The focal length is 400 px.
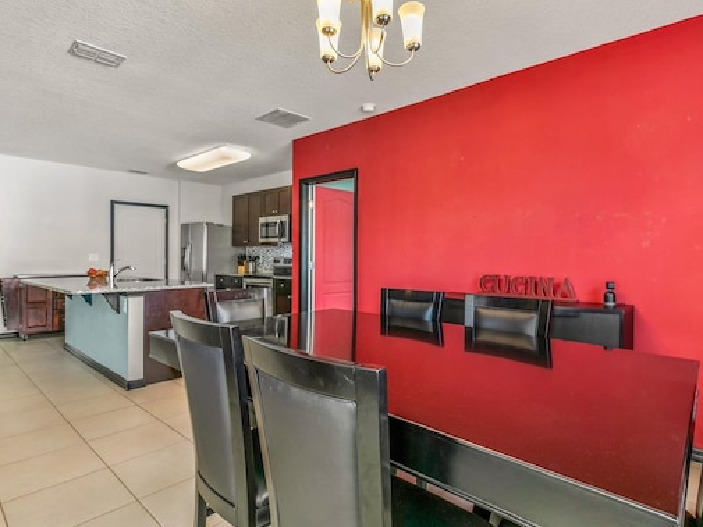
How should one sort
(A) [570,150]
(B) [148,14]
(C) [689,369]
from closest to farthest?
(C) [689,369] < (B) [148,14] < (A) [570,150]

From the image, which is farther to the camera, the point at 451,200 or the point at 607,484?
the point at 451,200

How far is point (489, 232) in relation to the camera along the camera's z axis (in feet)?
10.4

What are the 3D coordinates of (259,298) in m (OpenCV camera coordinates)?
(-0.56, 0.21, 2.50)

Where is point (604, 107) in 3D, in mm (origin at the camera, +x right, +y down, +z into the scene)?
(1709, -1051, 2594)

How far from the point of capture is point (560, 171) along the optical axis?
110 inches

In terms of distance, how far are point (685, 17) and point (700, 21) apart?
0.31ft

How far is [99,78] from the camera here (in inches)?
125

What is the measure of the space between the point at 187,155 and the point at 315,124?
7.66ft

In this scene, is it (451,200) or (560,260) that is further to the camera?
(451,200)

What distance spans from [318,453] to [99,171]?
7.26 meters

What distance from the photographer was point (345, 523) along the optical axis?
0.87 meters

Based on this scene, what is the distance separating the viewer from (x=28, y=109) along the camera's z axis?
3897 mm

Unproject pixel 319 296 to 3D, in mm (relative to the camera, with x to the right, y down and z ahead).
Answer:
(-381, 404, 4892)

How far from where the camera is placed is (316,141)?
15.2 feet

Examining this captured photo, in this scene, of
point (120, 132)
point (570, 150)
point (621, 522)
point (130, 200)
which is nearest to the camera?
point (621, 522)

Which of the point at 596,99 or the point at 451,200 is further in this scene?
the point at 451,200

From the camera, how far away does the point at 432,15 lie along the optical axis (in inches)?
88.5

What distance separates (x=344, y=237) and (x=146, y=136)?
8.66 feet

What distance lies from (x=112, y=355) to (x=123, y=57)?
8.85 feet

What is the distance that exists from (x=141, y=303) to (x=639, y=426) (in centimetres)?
385

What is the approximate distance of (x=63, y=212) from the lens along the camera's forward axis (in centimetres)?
630

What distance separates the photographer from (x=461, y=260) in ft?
11.0
